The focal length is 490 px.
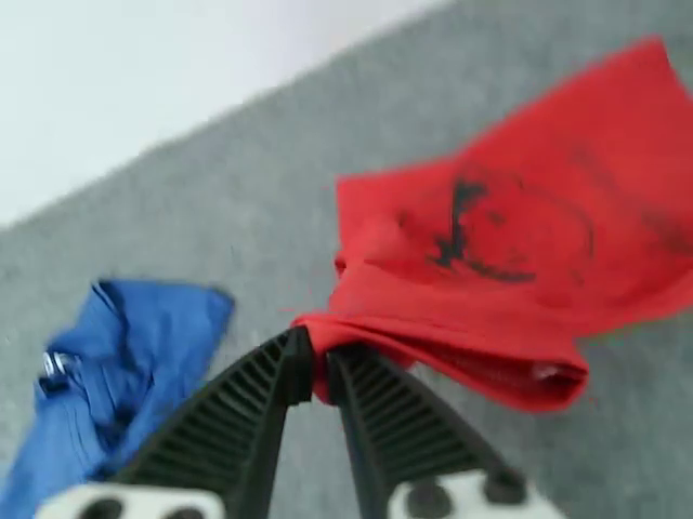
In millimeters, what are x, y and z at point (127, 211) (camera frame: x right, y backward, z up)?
(-199, -450, 46)

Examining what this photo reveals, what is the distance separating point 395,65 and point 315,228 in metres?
0.17

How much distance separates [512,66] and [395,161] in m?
0.12

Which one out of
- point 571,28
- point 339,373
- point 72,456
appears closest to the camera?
point 339,373

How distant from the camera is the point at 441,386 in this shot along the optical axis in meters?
0.33

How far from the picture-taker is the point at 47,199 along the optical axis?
1.552 ft

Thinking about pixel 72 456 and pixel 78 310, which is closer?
pixel 72 456

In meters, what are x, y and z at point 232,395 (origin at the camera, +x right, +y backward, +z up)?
(-0.024, -0.103, -0.028)

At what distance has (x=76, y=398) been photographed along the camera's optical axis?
35.5cm

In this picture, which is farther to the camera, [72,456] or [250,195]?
[250,195]

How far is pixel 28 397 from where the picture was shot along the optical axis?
40.5 centimetres

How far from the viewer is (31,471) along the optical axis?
337mm

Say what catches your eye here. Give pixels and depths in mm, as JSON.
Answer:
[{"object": "crumpled blue fabric shirt", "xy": [130, 358], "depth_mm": 384}]

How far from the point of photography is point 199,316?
384 mm

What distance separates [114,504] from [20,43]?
38.9 centimetres

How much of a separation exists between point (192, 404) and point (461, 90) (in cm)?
37.7

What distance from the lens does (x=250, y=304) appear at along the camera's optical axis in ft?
1.27

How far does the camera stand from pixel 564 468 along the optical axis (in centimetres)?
29.9
